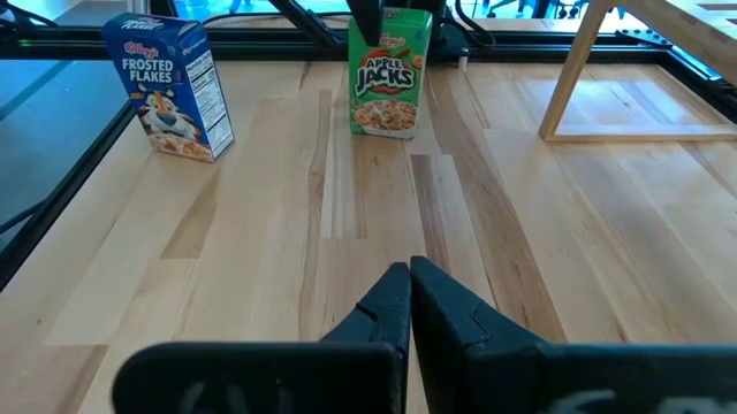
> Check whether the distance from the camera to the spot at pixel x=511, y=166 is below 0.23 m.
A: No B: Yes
A
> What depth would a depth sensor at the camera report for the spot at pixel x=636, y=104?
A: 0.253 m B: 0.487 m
B
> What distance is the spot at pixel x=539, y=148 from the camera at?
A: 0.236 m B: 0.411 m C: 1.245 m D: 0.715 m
B
